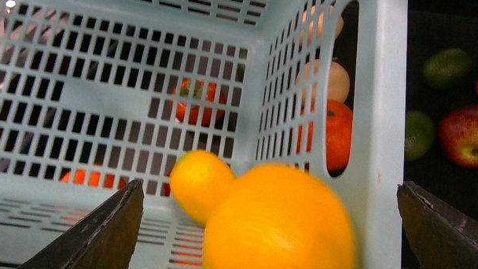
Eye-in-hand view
The gripper is lined up with the lemon seen at (279, 240) once it moves one centimetre right and four centimetres down.
The axial distance from the jaws to the basket seen at (106, 16) is twenty-seven centimetres.
Aiming the tool tip at the basket seen at (106, 16) without moving forward requires fifteen centimetres left and zero centimetres up.
Compared with the jaws, the red apple seen at (466, 130) is off to the right.
